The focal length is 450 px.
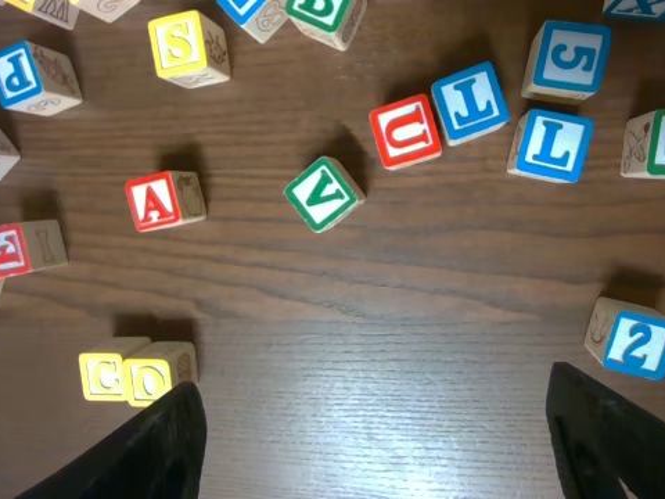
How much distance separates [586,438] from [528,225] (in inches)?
7.17

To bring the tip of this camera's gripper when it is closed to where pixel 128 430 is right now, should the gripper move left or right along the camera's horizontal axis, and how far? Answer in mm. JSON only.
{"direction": "left", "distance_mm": 40}

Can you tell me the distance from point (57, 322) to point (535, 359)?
12.28 inches

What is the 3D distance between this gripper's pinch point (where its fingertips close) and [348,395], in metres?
0.191

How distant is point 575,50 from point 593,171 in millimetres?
65

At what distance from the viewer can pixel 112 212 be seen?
0.978 ft

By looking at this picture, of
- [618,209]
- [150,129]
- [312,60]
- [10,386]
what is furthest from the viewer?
[10,386]

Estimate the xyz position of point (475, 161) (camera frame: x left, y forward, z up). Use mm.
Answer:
(-79, 243, 49)

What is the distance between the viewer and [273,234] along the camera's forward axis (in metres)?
0.275

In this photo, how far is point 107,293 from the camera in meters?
0.307

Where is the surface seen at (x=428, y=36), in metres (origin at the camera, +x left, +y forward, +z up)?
(-0.053, 0.240, 0.116)

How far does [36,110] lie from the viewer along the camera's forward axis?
0.929 ft

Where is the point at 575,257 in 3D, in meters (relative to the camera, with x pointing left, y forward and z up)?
(-0.133, 0.237, -0.004)

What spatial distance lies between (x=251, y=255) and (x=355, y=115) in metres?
0.105

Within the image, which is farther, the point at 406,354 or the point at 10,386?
the point at 10,386

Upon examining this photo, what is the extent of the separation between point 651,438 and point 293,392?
0.803ft

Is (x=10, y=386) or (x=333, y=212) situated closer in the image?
(x=333, y=212)

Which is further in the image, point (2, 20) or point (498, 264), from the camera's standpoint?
point (2, 20)

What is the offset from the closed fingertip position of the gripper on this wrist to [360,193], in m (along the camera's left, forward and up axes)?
(-0.010, 0.154, 0.065)

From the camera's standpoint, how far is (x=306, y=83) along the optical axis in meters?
0.259

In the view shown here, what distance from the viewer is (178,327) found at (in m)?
0.299

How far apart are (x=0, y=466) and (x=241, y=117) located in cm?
31.5

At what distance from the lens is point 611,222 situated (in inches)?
9.07

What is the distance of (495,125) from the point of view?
0.210 metres

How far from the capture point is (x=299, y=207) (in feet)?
0.780

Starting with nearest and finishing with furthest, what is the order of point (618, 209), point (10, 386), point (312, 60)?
point (618, 209), point (312, 60), point (10, 386)

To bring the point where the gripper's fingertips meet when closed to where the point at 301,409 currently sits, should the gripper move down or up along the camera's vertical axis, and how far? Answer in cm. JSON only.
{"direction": "down", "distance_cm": 6.7}
